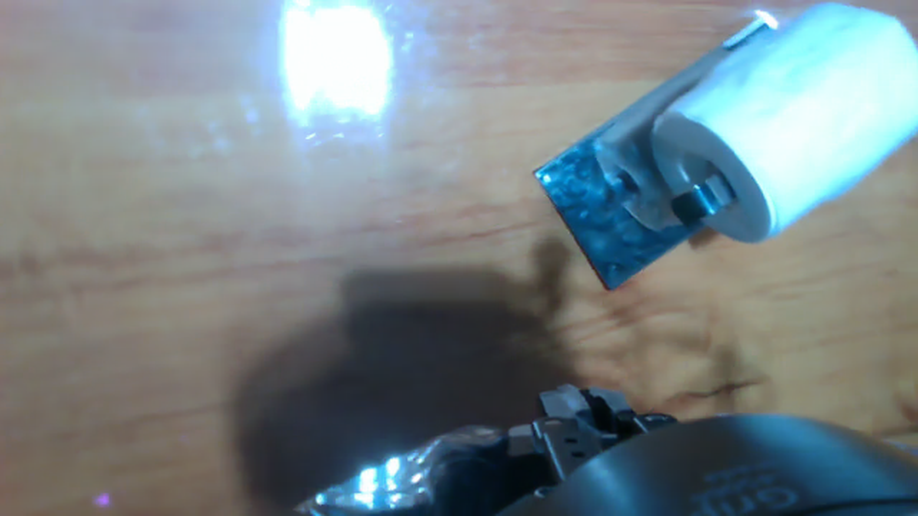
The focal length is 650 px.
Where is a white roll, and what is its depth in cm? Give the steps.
Pixel: (798, 115)
Edge pixels: (749, 45), (841, 192)
Size in pixels = sqrt((841 - 749)**2 + (192 - 45)**2) = 173 px
Real size ~ 9.3 cm
Distance = focal length * real size / size in pixels = 650 * 9.3 / 173 = 34.9 cm
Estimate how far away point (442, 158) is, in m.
0.406
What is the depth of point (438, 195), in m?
0.409
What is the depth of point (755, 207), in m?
0.336
